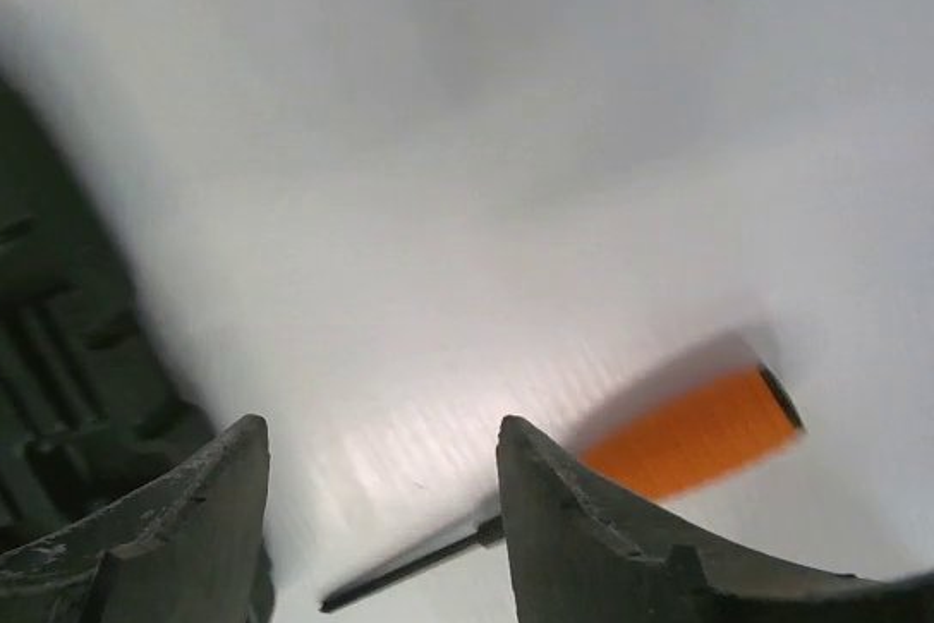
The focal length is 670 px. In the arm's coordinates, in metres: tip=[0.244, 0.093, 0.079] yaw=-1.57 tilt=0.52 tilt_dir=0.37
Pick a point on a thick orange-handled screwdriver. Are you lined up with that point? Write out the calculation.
Thick orange-handled screwdriver: pixel (706, 433)
Going straight down, the gripper lands at: (428, 315)
Offset right in the image ≈ 0.084 m
Offset up in the image ≈ -0.023 m
Image right, in the arm's axes = (cos(yaw), sin(yaw)) = (cos(-1.57), sin(-1.57)) = (0.001, -1.000)
Image up, in the arm's axes = (-sin(yaw), cos(yaw)) = (1.000, 0.001)
Move = offset right · image right + offset up · image up = 0.084 · (0.001, -1.000) + (-0.023) · (1.000, 0.001) = (-0.023, -0.084) m
Goal = tip + move = (0.244, 0.093) + (-0.023, -0.084) = (0.221, 0.009) m
Length of the move = √((-0.023)² + (-0.084)²) = 0.087 m
Lined up (within 0.02 m)? 0.087 ≥ 0.02, so no
